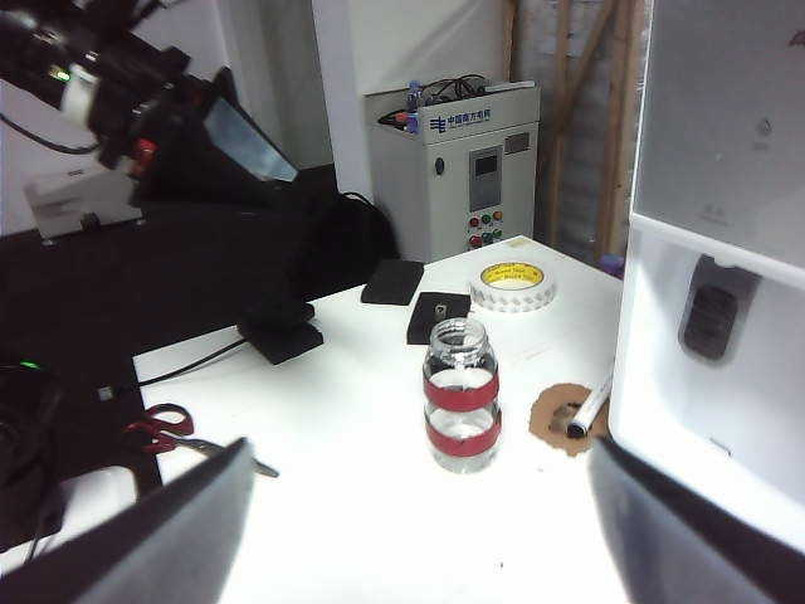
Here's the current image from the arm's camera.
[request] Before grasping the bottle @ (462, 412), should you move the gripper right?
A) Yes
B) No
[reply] A
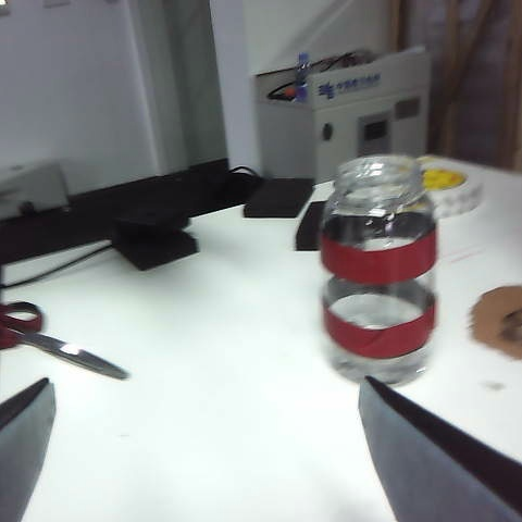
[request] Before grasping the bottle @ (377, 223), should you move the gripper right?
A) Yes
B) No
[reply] A
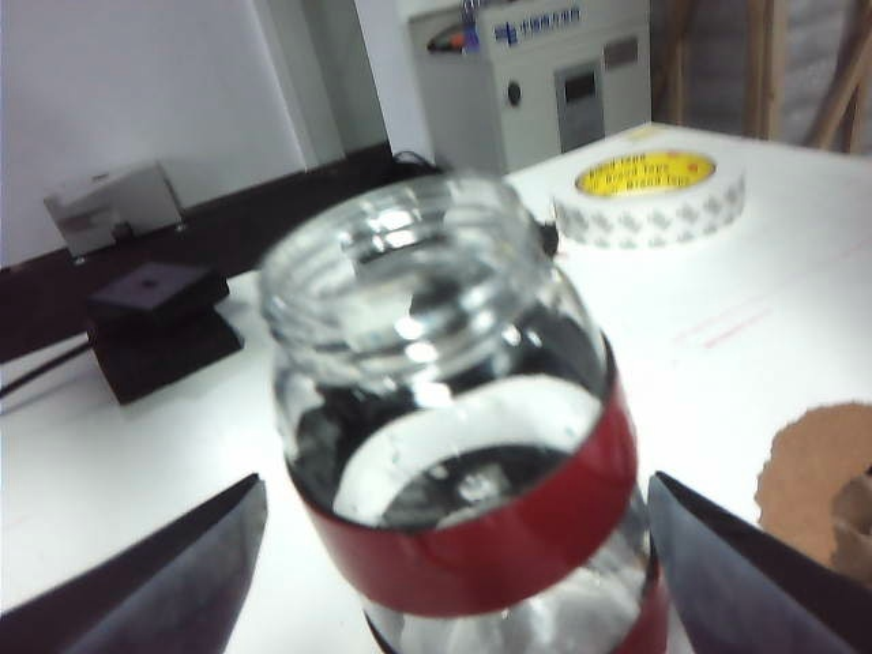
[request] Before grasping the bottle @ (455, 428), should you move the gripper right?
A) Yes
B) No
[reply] A
